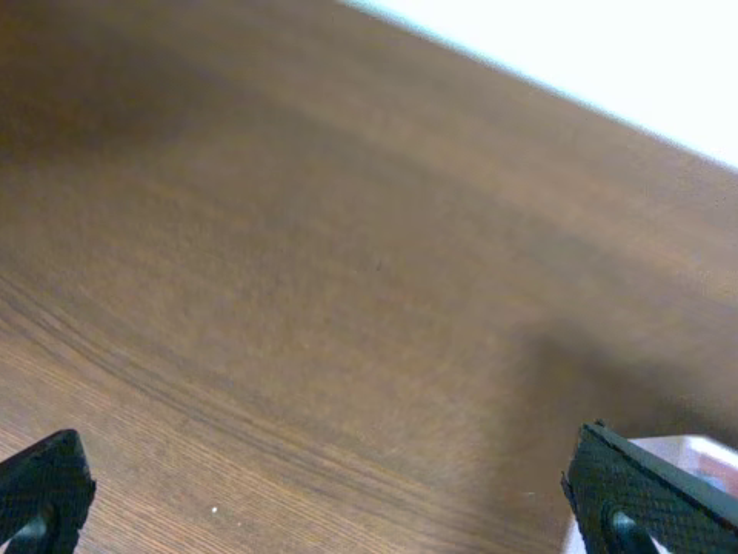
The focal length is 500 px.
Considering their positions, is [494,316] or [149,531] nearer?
[149,531]

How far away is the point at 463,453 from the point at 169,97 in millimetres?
375

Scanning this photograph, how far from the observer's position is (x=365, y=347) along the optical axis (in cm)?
37.0

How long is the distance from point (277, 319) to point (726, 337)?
36.6 cm

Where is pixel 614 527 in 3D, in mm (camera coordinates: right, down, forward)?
(41, 42, 85)

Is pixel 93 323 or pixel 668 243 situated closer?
pixel 93 323

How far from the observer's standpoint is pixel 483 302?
40.0 centimetres

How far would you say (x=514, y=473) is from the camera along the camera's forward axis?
0.355 m

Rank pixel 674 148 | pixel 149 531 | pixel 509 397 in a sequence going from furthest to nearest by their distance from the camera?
pixel 674 148 → pixel 509 397 → pixel 149 531

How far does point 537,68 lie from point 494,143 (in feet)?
0.315

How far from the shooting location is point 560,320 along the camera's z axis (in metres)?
0.406

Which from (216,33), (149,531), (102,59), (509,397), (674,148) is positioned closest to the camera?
(149,531)

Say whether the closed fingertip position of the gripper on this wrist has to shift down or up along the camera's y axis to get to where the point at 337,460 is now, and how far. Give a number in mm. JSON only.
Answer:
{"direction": "down", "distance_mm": 91}

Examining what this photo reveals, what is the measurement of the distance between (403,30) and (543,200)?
0.725 ft

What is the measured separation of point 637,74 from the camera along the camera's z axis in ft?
1.499

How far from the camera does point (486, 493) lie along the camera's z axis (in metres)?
0.347

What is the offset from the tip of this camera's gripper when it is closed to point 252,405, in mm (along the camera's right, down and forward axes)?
(-73, 55, 246)

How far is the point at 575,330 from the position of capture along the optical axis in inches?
15.95

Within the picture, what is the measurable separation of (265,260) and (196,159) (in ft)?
0.357

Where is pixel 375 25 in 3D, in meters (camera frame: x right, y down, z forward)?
(0.006, -0.250, 0.497)

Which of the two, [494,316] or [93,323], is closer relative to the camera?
[93,323]

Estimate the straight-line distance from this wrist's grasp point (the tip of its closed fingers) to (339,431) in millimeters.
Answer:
260

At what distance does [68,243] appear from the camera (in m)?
0.360

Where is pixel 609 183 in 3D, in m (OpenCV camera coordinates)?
(0.218, -0.085, 0.468)

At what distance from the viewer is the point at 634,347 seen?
40.9 cm

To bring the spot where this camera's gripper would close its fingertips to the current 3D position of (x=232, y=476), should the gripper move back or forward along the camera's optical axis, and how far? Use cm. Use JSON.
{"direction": "forward", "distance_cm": 22.7}

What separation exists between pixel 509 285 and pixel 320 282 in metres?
0.152
